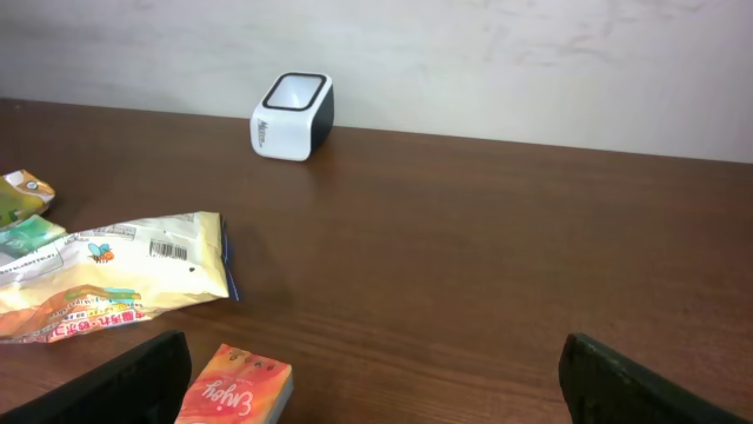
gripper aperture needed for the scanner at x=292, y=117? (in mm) 120mm
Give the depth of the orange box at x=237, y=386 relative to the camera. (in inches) 8.4in
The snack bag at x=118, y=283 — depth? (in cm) 26.2cm
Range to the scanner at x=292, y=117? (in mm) 505mm
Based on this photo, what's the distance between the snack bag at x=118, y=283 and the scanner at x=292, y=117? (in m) 0.306m
